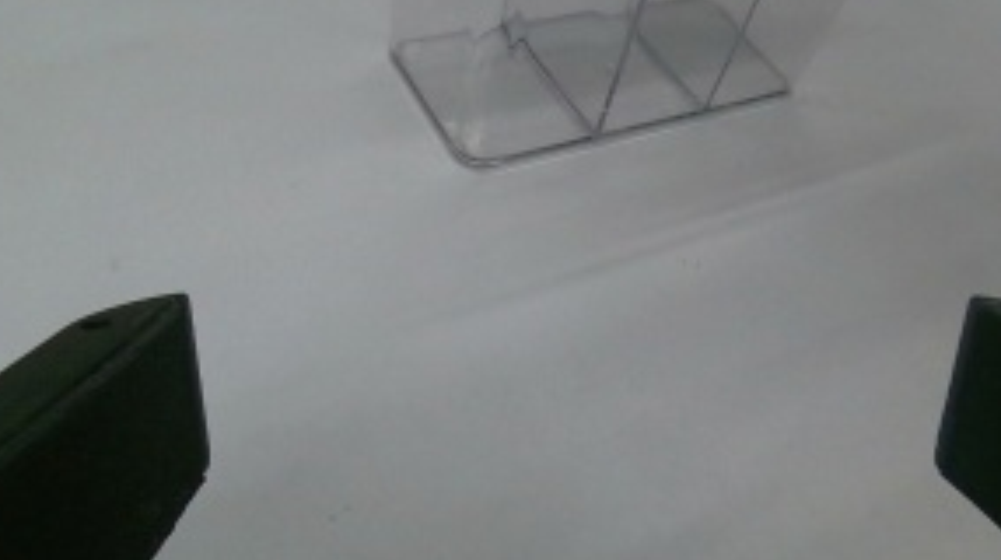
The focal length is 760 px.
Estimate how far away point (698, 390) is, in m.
0.181
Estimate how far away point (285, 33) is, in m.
0.231
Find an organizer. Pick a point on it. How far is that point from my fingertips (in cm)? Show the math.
Where the fingertips would meet: pixel (586, 366), depth ≈ 11.4 cm
Organizer: pixel (607, 15), depth ≈ 18.8 cm
Forward = object depth - fingertip depth = 18.8 - 11.4 = 7.4 cm
Right of the fingertips ≈ 1.2 cm
Down from the fingertips ≈ -8.2 cm
Distance = √(forward² + right² + down²) = √(7.4² + 1.2² + (-8.2)²) = 11.1 cm
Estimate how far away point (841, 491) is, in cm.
17.1
